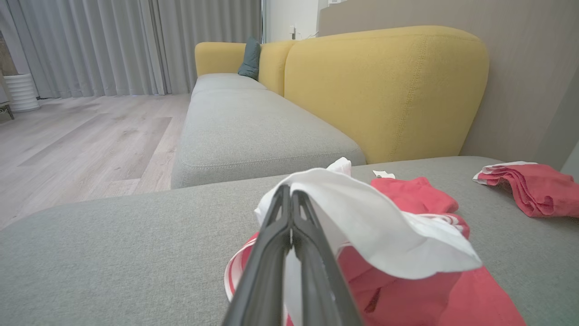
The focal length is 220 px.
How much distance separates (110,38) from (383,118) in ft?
11.884

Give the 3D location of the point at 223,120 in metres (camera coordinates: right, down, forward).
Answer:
(-0.229, -0.183, 0.763)

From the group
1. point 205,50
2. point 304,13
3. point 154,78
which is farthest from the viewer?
point 154,78

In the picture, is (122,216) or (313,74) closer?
(122,216)

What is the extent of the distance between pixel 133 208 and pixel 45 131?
7.237 ft

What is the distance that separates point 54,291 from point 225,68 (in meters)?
2.655

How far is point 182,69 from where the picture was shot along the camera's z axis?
3.118 m

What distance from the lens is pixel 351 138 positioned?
2.645ft

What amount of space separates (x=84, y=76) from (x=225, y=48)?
6.681ft

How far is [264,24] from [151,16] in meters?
1.453

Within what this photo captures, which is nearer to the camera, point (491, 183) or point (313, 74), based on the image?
point (491, 183)

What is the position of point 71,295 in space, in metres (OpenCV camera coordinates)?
(-0.207, 0.116, 0.197)

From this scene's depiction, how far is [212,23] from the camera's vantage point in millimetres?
3000

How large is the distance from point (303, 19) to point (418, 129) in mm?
1720

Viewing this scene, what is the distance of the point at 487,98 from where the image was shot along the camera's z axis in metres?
0.659

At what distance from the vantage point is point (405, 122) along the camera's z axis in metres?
0.611

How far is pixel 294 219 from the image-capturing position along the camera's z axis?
7.9cm

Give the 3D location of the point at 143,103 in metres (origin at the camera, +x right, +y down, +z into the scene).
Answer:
(-1.721, -0.814, 2.556)

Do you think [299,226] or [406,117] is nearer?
[299,226]

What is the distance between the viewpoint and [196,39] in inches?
118.81

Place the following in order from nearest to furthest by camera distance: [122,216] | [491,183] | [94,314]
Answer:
[94,314] < [122,216] < [491,183]

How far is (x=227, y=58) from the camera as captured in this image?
7.948ft

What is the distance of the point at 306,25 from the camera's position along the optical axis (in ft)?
5.938
